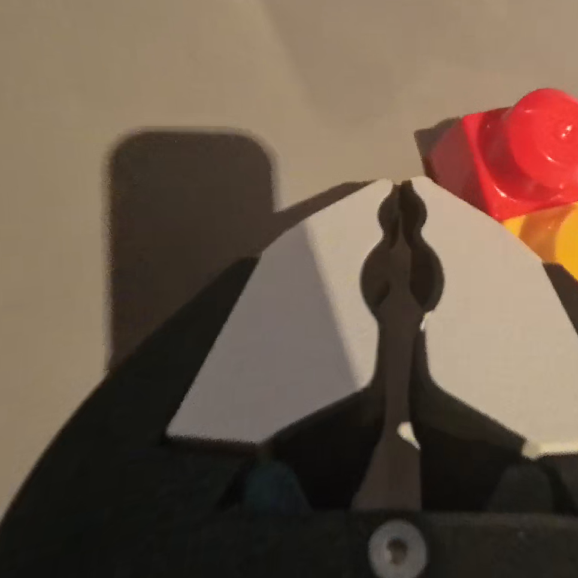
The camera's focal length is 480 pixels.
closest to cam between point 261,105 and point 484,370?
Point 484,370
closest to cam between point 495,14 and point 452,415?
Point 452,415
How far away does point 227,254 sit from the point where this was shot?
6.2 inches
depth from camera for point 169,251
6.3 inches
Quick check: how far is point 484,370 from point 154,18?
6.1 inches
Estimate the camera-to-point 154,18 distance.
6.3 inches
